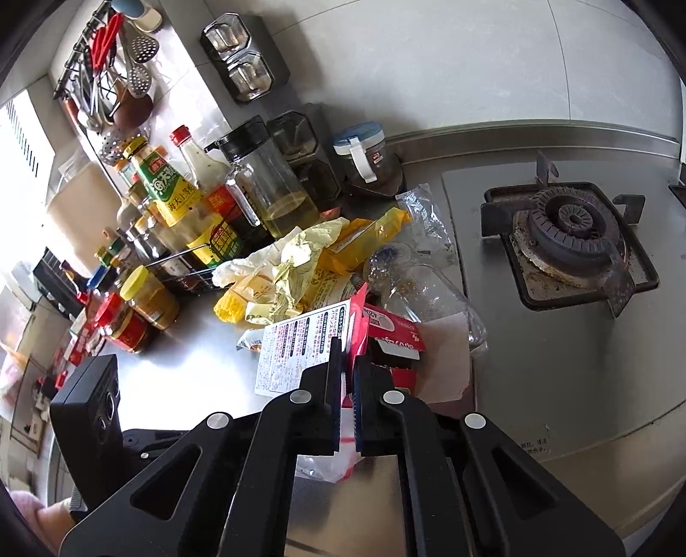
What's the depth to the spot at pixel (235, 334) in cm? Just the number.

31.9

Tell me which of the spot at pixel (240, 244) and the spot at pixel (206, 387) is more distant from the lens.

spot at pixel (240, 244)

I want to know how far the spot at pixel (356, 105) is from the camera. Report lengths in cm. Just the number.

40.3

Where along the depth axis is the spot at pixel (311, 212), counting from the camera in cm? Just the number.

36.1

What distance separates the spot at pixel (518, 107) from the camera in cm? Just the number.

32.4

